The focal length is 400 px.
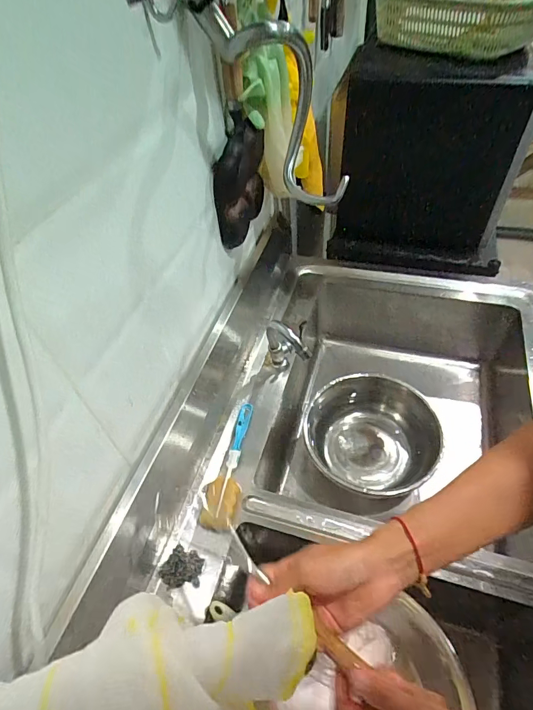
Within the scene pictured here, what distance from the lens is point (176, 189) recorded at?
555mm

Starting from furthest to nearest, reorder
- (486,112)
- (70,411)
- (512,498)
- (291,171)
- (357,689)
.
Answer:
1. (486,112)
2. (291,171)
3. (70,411)
4. (512,498)
5. (357,689)

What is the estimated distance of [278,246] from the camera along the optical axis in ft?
3.08

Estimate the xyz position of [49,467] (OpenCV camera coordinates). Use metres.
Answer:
(-0.210, 0.108, 0.391)

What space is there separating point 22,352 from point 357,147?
768 mm

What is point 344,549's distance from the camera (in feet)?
1.13

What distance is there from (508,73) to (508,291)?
1.286ft

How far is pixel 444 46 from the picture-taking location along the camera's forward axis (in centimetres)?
73.7

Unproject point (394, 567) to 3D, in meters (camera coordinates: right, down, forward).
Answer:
(0.107, 0.178, 0.338)

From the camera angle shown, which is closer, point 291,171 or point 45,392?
point 45,392

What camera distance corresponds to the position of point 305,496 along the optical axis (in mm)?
814

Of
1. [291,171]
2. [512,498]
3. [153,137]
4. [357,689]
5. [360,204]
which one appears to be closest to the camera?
[357,689]

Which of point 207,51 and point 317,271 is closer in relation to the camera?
point 207,51

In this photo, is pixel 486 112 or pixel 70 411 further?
pixel 486 112

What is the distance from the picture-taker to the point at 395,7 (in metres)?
0.79

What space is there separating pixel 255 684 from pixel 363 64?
3.127ft

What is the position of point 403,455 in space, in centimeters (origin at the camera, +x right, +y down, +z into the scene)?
(28.6, 21.1, 84.6)

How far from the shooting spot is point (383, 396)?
88.7 cm

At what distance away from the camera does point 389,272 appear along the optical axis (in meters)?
0.91

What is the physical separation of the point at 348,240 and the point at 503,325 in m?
0.40

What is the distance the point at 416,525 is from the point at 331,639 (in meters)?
0.12

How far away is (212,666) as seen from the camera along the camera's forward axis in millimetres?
180

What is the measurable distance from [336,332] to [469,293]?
1.070ft
